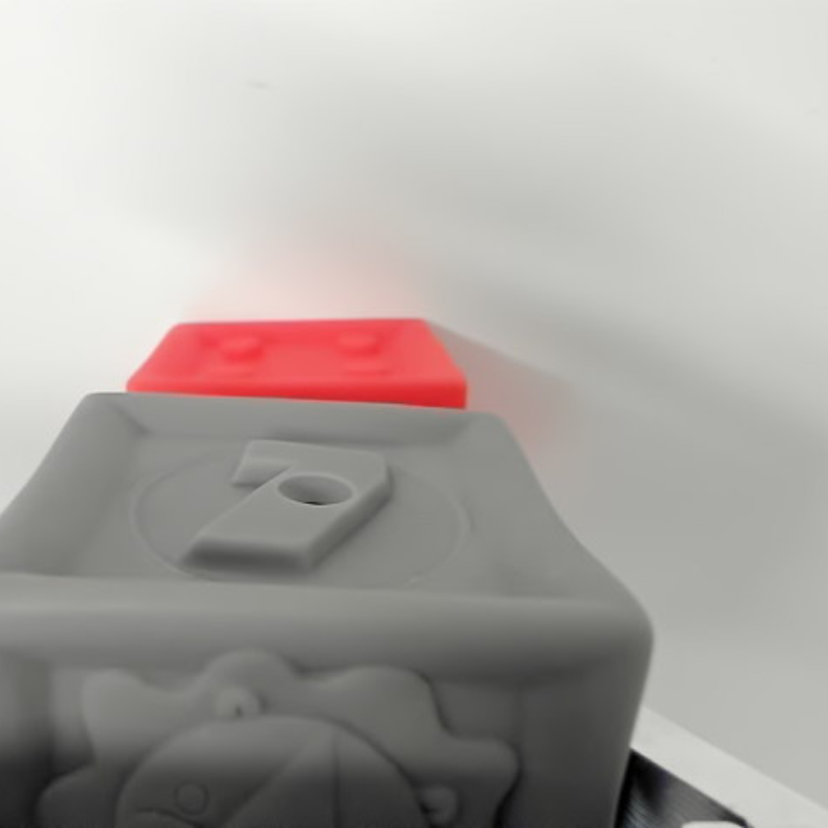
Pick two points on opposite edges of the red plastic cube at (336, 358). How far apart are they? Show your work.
Physical span ~ 5.4 cm
Edge pixels: (156, 349), (454, 364)
Span in the image = sqrt((454 - 156)**2 + (364 - 349)**2) = 298 px
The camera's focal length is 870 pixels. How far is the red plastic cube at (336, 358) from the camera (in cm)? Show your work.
Depth = focal length * physical span / span in the image = 870 * 5.4 / 298 = 15.8 cm
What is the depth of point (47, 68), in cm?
16.9
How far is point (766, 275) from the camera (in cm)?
18.0
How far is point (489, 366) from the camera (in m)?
0.186
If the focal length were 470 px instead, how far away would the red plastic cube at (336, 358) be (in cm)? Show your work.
Depth = focal length * physical span / span in the image = 470 * 5.4 / 298 = 8.5 cm
